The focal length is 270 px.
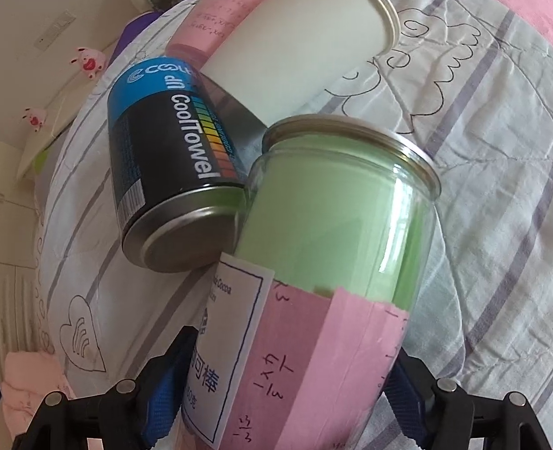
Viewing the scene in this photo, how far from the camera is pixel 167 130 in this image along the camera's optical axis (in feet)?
0.332

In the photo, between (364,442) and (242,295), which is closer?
(242,295)

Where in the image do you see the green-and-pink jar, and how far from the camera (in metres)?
[312, 312], 0.059 metres

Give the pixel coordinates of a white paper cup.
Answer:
(303, 45)

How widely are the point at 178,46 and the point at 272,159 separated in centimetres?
12.6

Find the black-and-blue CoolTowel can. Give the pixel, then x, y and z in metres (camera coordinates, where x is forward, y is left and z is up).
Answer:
[165, 156], at (0.096, 0.042, 0.027)

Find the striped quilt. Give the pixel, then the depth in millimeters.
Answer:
[512,223], 96 millimeters

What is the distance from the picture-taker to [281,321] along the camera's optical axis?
0.197 ft

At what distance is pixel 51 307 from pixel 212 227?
21.7cm

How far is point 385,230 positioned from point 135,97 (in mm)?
126

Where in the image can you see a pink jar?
(218,14)

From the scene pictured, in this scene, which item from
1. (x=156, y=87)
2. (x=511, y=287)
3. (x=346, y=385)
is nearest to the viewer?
(x=346, y=385)

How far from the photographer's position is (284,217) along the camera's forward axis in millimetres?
68

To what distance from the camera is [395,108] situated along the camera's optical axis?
5.19 inches

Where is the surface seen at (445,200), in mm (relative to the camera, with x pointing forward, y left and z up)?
(111, -78, 14)

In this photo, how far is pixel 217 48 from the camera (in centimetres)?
12.4

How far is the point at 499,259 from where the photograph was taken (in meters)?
0.094

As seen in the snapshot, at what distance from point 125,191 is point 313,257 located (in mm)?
80

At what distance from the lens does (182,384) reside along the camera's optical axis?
79mm

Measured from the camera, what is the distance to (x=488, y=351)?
8.5 centimetres

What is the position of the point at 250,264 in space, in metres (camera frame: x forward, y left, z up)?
(0.068, 0.007, -0.010)

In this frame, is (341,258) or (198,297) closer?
(341,258)
